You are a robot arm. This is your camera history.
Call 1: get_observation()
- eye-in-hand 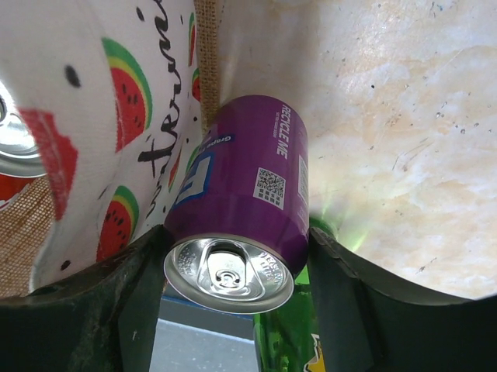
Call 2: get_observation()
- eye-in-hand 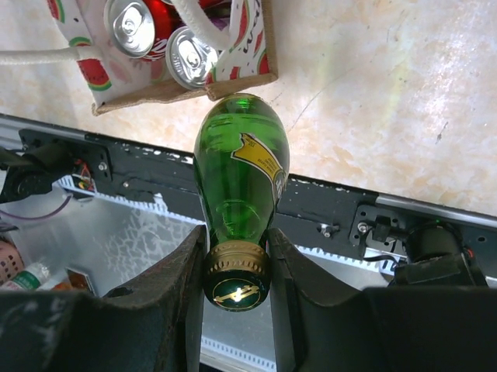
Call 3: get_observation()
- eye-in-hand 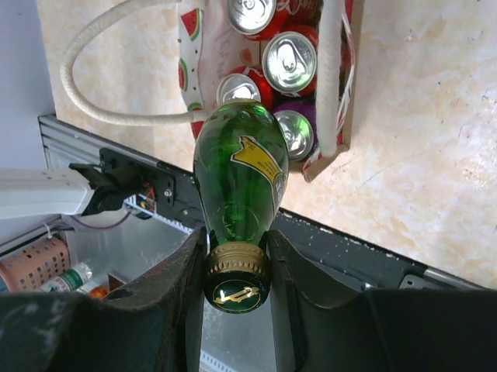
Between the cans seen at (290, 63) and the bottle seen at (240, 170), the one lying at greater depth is the cans.
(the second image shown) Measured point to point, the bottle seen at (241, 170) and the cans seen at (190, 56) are 0.17 m apart.
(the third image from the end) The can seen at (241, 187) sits 0.12 m from the camera.
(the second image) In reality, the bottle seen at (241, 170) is 0.04 m wide.
